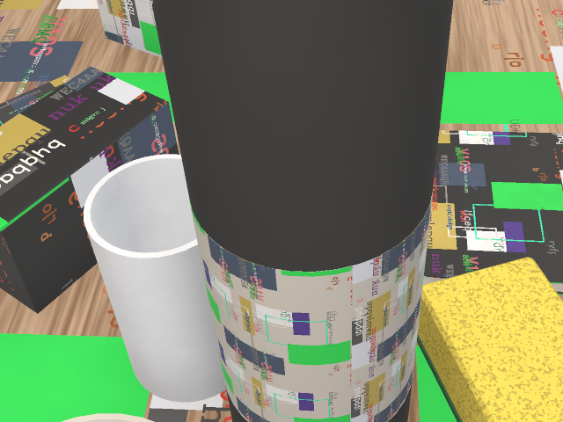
In this image, the depth of the mug at (156, 282) is roughly 336 mm.
The surface at (117, 289) lies at roughly 350 mm from the camera.
Subtracting the depth of the surface at (101, 258) from that of the surface at (141, 372) gives 58 mm.
Of the surface at (357, 265) and the surface at (198, 301), the one nearer the lens is the surface at (357, 265).
Between the surface at (135, 357) and the surface at (465, 216), the one lying at greater depth is the surface at (465, 216).
The distance from the surface at (117, 289) to the mug at (156, 282) is 24 mm.
